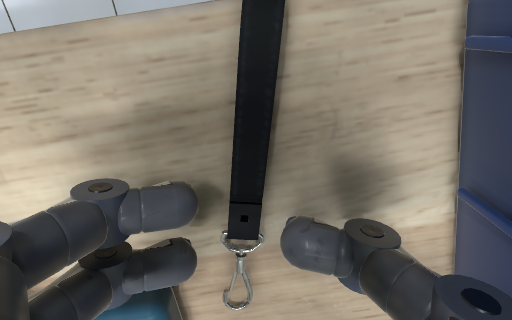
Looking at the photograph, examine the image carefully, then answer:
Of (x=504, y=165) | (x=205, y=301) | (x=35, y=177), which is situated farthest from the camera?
(x=205, y=301)

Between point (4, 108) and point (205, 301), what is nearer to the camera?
point (4, 108)

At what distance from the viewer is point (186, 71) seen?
111 mm

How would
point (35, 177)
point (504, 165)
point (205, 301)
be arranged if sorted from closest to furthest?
point (504, 165) < point (35, 177) < point (205, 301)

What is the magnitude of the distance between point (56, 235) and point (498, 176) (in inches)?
5.33

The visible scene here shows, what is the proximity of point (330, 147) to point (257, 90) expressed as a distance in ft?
0.129

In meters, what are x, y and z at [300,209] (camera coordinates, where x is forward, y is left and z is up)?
(0.136, -0.020, -0.022)

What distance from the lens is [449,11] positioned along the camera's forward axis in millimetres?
107

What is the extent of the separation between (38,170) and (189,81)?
0.072 metres

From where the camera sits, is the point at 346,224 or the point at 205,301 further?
the point at 205,301

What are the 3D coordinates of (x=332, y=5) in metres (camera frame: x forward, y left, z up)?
(0.105, -0.026, 0.052)

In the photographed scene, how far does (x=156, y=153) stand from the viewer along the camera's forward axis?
0.123 metres

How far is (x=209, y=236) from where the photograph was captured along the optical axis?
0.139m

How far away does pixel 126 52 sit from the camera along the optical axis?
10.8 centimetres

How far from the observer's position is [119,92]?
0.371 feet

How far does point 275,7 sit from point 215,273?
0.117 metres

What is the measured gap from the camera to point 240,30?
0.100 meters

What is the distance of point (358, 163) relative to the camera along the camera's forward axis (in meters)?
0.128

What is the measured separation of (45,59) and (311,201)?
0.374ft

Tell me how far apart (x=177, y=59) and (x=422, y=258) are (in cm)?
14.2

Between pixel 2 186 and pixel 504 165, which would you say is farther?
pixel 2 186

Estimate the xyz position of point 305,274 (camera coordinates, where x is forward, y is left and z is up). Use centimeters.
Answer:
(15.0, -2.4, -5.6)

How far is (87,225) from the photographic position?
82mm
